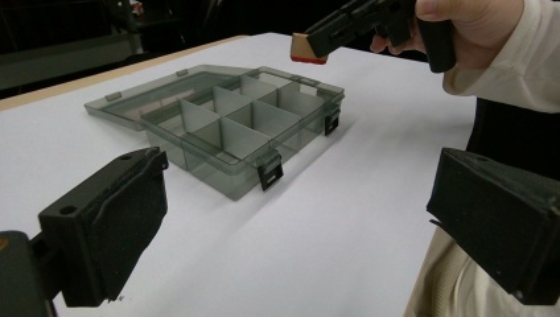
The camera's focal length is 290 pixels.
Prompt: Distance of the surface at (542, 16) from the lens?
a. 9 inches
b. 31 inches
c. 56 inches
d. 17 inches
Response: a

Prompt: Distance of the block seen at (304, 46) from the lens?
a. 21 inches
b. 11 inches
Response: b

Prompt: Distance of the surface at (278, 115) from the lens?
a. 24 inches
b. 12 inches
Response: b

